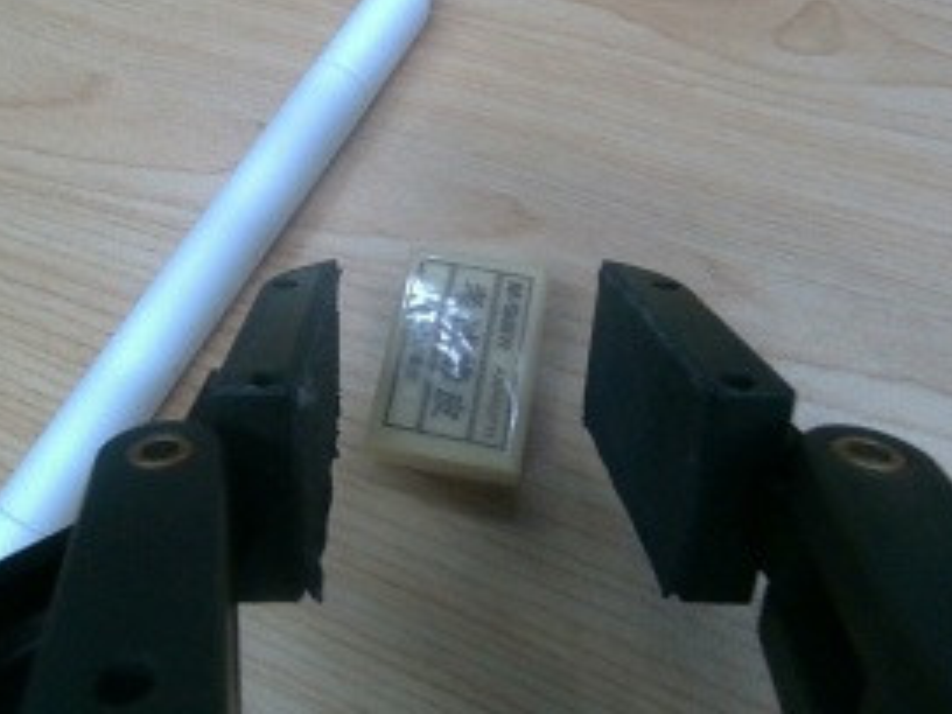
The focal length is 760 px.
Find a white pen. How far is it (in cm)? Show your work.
Location: (236, 243)
Endpoints: (163, 268), (225, 313)
Apparent span = √((225 - 163)² + (313 - 268)²) = 77 px
True span ≈ 1.3 cm
Depth = focal length · true span / apparent span = 760 · 1.3 / 77 = 12.8 cm
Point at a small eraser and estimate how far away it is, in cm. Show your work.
Location: (456, 362)
Endpoints: (441, 473), (483, 261)
Apparent span = √((483 - 441)² + (473 - 261)²) = 216 px
True span ≈ 3.3 cm
Depth = focal length · true span / apparent span = 760 · 3.3 / 216 = 11.6 cm
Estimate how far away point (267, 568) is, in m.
0.076
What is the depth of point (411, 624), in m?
0.109
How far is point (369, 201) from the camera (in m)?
0.139
